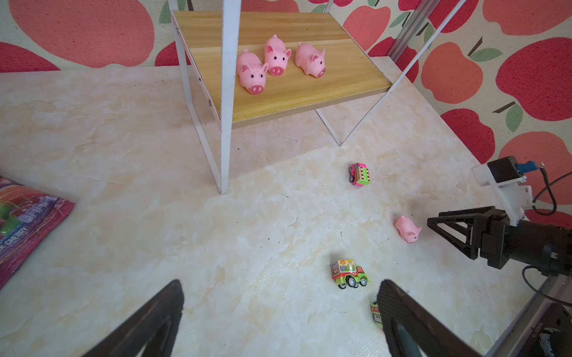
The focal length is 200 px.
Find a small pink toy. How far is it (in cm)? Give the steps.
Position in the image: (251, 70)
Edges: (241, 85), (260, 60)
Size in the image = sqrt((260 - 241)^2 + (85 - 60)^2) = 31 px
Physical size ≈ 3.5 cm
Depth = focal length * physical size / size in the image = 200 * 3.5 / 31 = 22.6 cm
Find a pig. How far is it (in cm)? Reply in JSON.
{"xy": [277, 55], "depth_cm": 25.0}
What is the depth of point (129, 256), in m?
0.273
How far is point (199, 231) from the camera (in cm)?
31.0
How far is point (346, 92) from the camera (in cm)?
29.2
